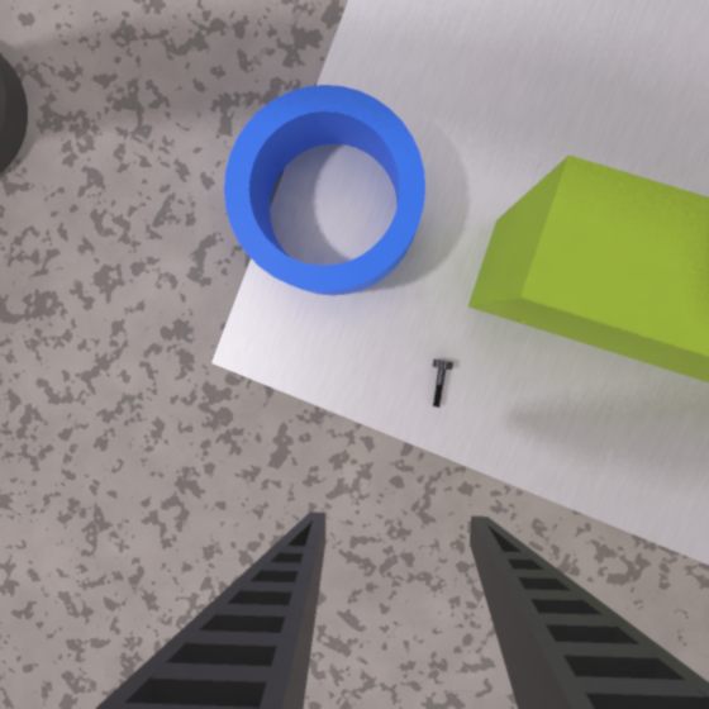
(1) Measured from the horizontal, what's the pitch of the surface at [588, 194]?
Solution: 0°
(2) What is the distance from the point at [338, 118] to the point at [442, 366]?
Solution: 6 in
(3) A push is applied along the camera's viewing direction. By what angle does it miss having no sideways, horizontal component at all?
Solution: 5°
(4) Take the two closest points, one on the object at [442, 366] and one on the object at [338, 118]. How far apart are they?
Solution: 2 in
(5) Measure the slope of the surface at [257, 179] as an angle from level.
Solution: 90°
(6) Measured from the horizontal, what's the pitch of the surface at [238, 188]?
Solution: 0°
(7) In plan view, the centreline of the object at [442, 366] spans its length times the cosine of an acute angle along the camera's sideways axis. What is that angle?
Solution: 82°
